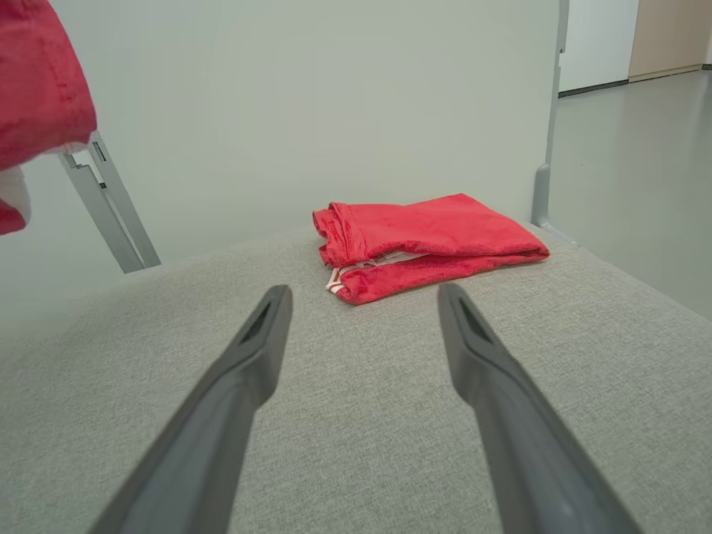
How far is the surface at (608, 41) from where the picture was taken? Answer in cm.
304.1 centimeters
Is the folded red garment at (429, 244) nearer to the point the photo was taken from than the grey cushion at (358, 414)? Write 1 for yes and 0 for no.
0
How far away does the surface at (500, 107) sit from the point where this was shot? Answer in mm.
841 millimeters
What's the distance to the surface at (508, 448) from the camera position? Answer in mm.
65 millimeters
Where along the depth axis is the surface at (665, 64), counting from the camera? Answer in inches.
125.2 inches
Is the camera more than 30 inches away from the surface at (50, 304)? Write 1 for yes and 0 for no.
0
